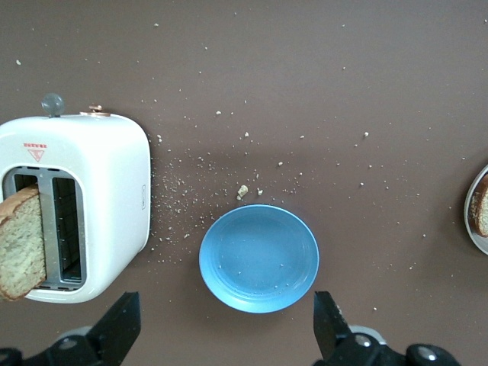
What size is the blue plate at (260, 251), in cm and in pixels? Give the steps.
Real size: about 19.6 cm
Edge pixels: (200, 258), (318, 258)
Size in pixels = 318 - 200 = 118 px
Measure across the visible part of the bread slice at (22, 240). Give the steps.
Real size: about 11.6 cm
Edge pixels: (22, 189), (22, 296)
Size in pixels = 296 - 189 = 107 px
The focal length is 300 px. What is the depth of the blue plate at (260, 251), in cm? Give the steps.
Depth = focal length * real size / size in pixels = 300 * 19.6 / 118 = 49.8 cm
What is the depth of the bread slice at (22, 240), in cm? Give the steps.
Depth = focal length * real size / size in pixels = 300 * 11.6 / 107 = 32.5 cm
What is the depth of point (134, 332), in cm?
14.4
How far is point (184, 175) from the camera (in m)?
0.48
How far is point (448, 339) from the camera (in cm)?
54.7
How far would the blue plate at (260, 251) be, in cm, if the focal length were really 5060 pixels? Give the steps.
Depth = focal length * real size / size in pixels = 5060 * 19.6 / 118 = 840.5 cm
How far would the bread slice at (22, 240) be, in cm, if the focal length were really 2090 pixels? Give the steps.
Depth = focal length * real size / size in pixels = 2090 * 11.6 / 107 = 226.6 cm
